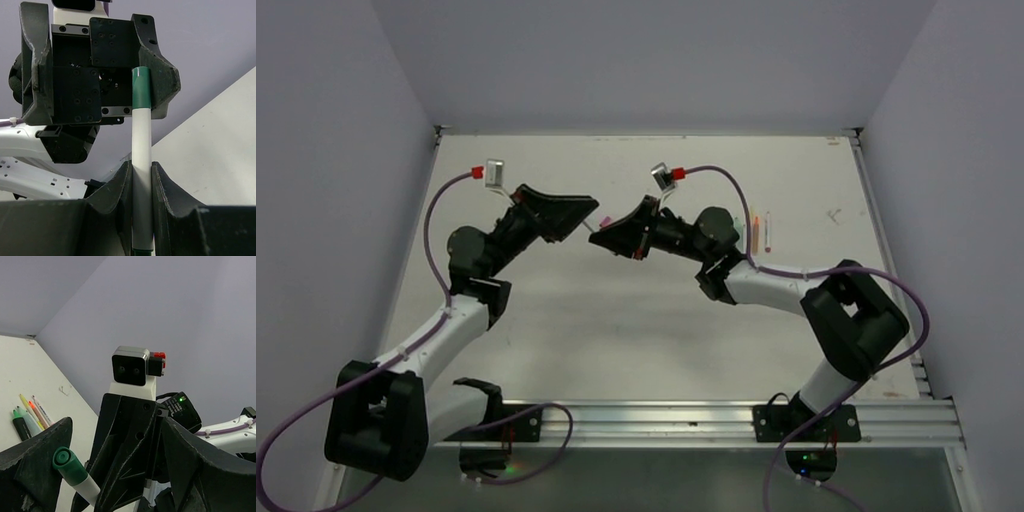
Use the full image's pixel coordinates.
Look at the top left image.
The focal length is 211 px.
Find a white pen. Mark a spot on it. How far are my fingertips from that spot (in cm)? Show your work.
Where the fingertips would meet: at (141, 156), depth ≈ 14.9 cm
White pen: at (141, 139), depth ≈ 13.3 cm
Forward = object depth − fingertip depth = 13.3 − 14.9 = -1.6 cm
Right of the fingertips ≈ 0.0 cm
Down from the fingertips ≈ -1.3 cm
Distance = √(forward² + right² + down²) = √((-1.6)² + 0.0² + (-1.3)²) = 2.1 cm
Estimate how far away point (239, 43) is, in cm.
57.7
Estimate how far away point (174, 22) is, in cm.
54.1
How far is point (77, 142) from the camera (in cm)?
28.1
